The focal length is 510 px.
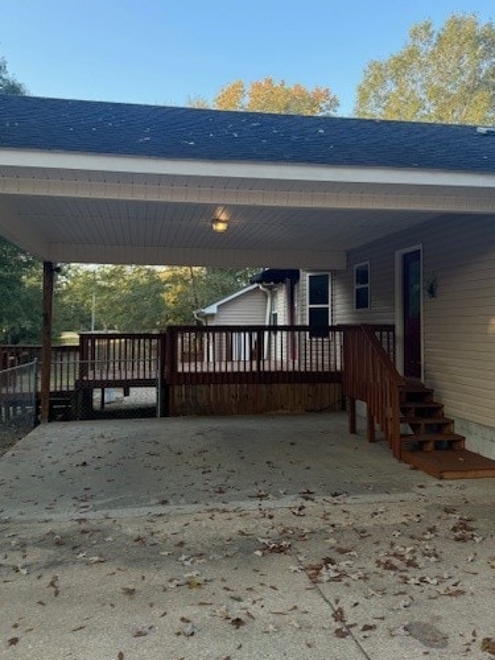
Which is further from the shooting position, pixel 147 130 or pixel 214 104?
pixel 214 104

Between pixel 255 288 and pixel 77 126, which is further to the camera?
pixel 255 288

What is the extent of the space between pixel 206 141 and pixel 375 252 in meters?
5.07

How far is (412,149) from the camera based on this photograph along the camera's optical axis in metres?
5.25

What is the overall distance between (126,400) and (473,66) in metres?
21.2

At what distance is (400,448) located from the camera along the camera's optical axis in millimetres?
6249

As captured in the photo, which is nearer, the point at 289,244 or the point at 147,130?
the point at 147,130

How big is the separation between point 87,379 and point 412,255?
625cm

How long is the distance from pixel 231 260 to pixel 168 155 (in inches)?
227

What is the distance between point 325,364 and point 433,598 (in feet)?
23.3

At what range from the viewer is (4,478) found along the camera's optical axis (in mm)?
5526

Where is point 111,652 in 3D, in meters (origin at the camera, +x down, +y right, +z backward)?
(1.57, -0.66, -2.56)

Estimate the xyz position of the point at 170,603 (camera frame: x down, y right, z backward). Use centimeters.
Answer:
(157, -44, -301)

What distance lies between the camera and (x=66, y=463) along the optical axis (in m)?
6.16

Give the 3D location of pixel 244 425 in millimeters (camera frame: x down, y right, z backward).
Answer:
(1567, -50, -8534)

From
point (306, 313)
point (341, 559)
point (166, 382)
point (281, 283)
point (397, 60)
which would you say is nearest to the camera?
point (341, 559)

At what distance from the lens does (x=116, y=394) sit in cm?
1524

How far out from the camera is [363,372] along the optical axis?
7.16 meters

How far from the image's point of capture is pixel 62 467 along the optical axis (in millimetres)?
5987

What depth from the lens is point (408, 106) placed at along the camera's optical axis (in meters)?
23.4

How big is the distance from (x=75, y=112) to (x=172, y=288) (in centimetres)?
2485

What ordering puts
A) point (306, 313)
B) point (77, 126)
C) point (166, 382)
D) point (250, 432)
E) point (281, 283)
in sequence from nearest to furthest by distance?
point (77, 126) → point (250, 432) → point (166, 382) → point (306, 313) → point (281, 283)

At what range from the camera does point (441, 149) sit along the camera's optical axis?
5359 mm
